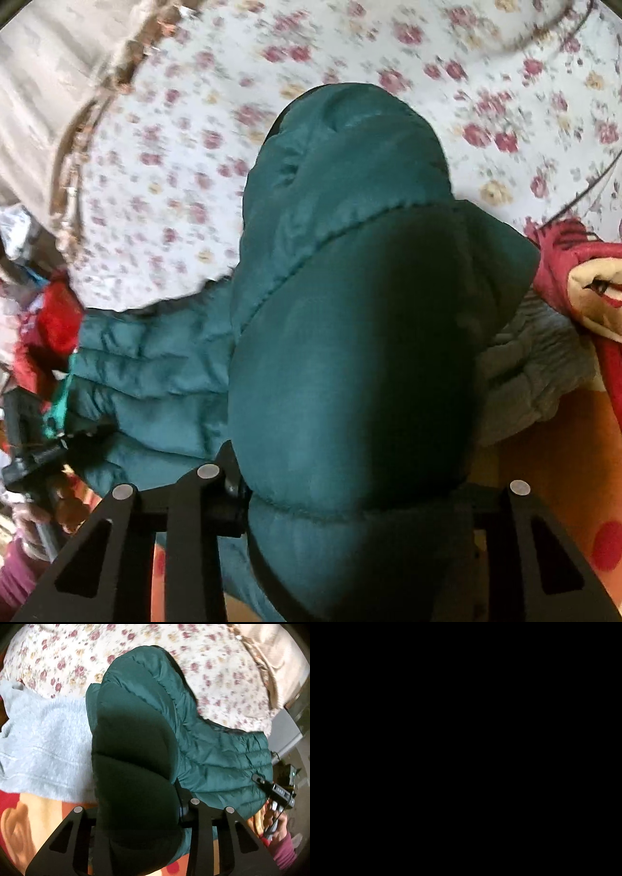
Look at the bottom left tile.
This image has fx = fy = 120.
Tell me how far it is between the floral bedsheet at (223, 682) and the point at (192, 754).
0.309 meters
is the point at (203, 656) nearer to camera compared to the point at (211, 679)
True or false?
true
Less than 0.4 meters from the camera: is that where the point at (192, 754) is? True or false?
true
